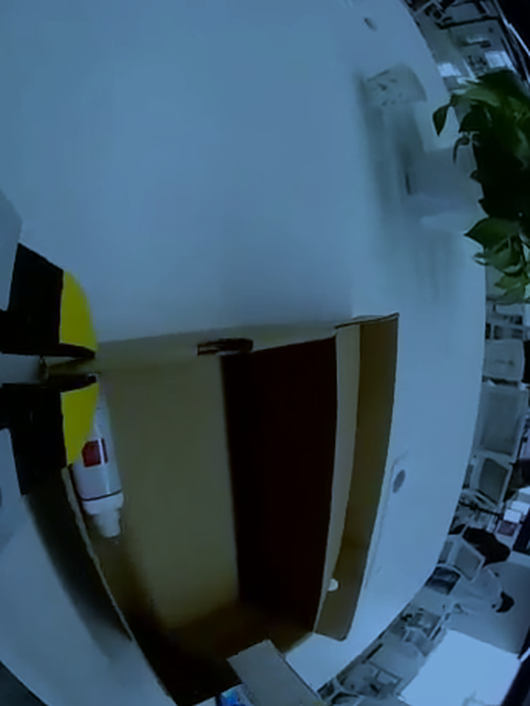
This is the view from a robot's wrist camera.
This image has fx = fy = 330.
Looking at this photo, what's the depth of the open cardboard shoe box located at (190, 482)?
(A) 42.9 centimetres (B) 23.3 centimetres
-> (B) 23.3 centimetres
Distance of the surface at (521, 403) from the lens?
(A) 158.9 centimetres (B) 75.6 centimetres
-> (A) 158.9 centimetres
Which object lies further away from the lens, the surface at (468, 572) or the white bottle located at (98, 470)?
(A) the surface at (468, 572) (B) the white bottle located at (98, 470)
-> (A) the surface at (468, 572)
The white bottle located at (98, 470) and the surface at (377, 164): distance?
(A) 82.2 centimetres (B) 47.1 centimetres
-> (B) 47.1 centimetres
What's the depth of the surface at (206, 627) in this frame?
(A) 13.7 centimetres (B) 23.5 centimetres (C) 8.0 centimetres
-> (B) 23.5 centimetres
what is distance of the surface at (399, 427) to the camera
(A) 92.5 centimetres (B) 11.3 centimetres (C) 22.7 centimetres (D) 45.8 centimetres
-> (D) 45.8 centimetres
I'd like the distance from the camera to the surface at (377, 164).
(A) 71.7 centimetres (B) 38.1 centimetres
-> (B) 38.1 centimetres
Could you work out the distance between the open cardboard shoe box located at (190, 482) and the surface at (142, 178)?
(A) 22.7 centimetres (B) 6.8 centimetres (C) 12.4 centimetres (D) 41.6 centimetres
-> (A) 22.7 centimetres
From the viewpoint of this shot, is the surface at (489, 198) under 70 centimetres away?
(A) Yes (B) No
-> (A) Yes
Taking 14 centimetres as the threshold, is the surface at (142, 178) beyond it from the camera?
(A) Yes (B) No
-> (A) Yes
